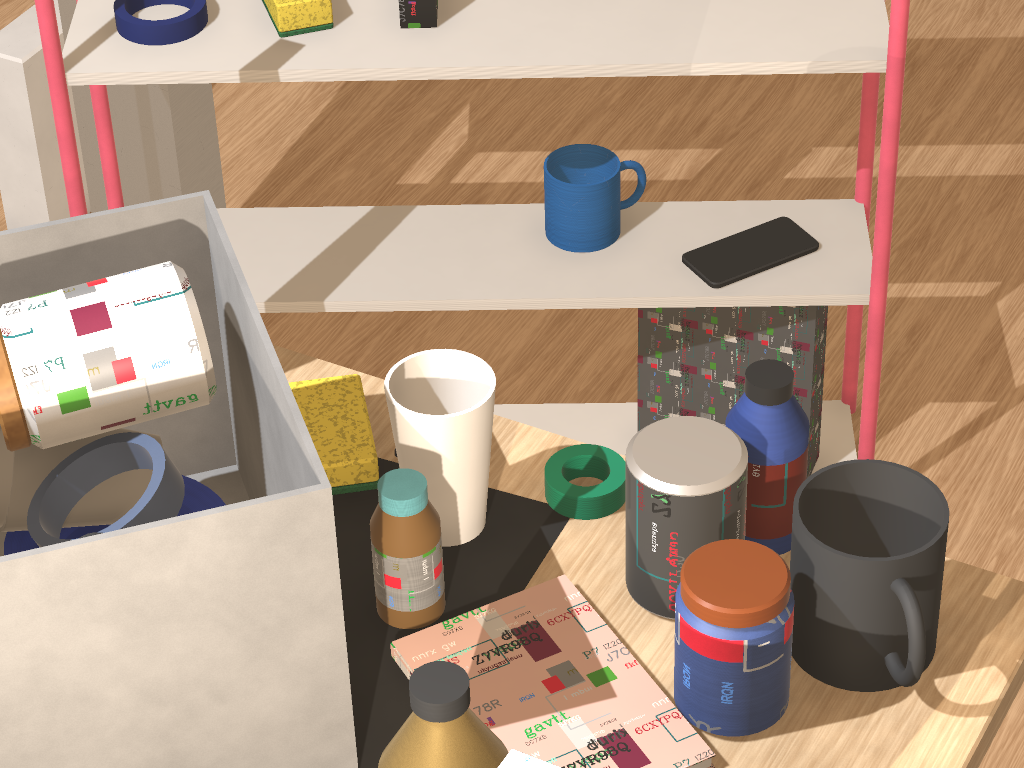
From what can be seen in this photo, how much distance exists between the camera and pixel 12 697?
4.463 feet

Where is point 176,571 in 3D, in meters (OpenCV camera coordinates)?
(-0.178, 0.099, 1.344)

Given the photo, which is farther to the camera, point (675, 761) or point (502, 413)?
point (502, 413)

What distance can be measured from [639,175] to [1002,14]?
122.1 centimetres

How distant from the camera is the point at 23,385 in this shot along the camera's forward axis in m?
1.468

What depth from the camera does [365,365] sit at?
3.275 metres

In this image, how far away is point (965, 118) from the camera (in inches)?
145.57

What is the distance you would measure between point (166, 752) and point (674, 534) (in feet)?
1.083

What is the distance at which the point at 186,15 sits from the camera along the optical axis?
2.711 meters

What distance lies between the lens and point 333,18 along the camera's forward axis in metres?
2.745

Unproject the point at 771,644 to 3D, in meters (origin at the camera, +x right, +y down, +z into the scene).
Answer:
(0.148, 0.149, 1.448)

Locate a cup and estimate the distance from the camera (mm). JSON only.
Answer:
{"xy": [446, 433], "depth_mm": 1563}

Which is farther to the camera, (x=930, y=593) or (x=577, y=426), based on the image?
(x=577, y=426)

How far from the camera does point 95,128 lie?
10.074 ft

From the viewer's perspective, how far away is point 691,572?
145.4 centimetres

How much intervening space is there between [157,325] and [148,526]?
195mm

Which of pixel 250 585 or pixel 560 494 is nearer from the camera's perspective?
pixel 250 585

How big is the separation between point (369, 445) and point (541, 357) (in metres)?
1.612
